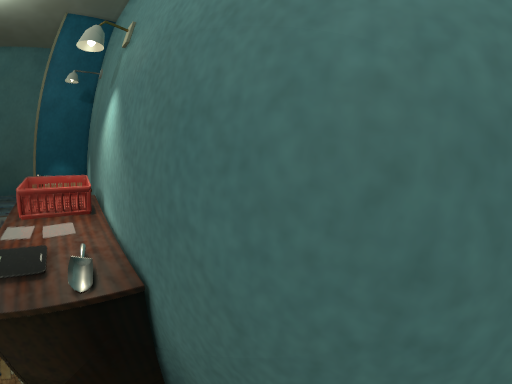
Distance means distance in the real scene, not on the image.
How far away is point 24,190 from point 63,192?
0.674 ft

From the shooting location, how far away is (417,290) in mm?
121

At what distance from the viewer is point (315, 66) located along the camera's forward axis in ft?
0.559

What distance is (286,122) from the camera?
0.643 ft

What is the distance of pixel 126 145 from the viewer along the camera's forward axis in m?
0.547

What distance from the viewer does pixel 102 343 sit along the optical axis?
1.285ft

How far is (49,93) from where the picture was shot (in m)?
1.135

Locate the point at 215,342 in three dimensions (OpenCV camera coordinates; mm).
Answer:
(-71, 264, 301)

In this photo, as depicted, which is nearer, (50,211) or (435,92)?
(435,92)

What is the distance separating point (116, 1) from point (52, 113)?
1.179 m

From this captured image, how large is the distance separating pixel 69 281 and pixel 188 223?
0.411m

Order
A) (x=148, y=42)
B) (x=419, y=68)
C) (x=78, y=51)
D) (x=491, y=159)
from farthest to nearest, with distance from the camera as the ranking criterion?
(x=78, y=51) > (x=148, y=42) > (x=419, y=68) > (x=491, y=159)

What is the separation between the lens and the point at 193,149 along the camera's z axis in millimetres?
299

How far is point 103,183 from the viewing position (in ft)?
2.827

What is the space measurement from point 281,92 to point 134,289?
564mm

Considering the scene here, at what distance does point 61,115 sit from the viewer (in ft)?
4.286

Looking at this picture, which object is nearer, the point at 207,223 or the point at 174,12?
the point at 207,223

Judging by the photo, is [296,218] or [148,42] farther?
[148,42]

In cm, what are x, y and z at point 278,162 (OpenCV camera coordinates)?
(2.2, -2.9, 20.5)

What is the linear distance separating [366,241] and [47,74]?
2.491 meters

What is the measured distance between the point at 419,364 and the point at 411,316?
63 millimetres

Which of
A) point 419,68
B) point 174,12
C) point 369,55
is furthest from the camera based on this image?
point 174,12

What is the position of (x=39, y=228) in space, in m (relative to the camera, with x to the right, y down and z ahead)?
(-0.884, 0.149, 0.528)
